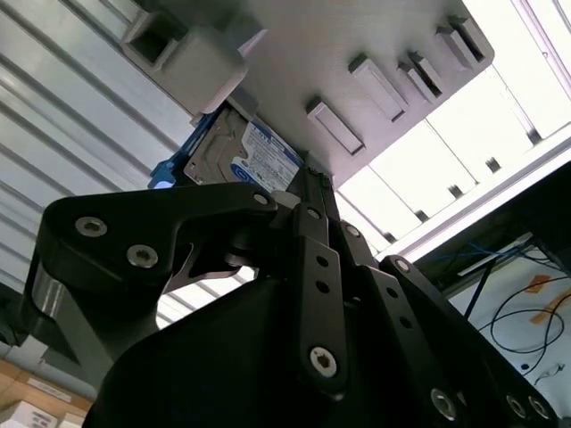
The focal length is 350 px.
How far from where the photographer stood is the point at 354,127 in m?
0.30

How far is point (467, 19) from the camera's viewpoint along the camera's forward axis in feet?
0.79

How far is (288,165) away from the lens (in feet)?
0.90

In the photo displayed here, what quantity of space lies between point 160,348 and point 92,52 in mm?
303

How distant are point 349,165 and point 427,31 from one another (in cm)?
12.0

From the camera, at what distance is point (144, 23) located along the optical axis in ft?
0.78

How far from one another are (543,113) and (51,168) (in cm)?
45.3

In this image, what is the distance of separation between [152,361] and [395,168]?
1.004ft

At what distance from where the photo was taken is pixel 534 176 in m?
0.33

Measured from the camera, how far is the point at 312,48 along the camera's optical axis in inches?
10.68

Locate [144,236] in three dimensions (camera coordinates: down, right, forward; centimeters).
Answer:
(0.6, -3.2, 8.1)

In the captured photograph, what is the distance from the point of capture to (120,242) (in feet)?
0.25

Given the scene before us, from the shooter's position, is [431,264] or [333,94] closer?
[333,94]

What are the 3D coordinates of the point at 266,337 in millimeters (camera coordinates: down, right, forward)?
(26, -4, 73)

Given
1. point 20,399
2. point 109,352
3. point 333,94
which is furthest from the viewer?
point 20,399

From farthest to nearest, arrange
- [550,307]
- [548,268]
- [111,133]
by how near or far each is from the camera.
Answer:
[550,307]
[548,268]
[111,133]

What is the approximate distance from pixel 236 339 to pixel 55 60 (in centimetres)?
32.1

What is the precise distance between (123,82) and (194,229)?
10.08 inches

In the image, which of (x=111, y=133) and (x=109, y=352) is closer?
(x=109, y=352)

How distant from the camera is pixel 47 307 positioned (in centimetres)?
7.9

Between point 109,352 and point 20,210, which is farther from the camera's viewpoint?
point 20,210

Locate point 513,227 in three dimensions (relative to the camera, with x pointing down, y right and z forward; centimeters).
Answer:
(5.3, 76.4, 116.9)

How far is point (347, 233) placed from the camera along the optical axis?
0.12 m
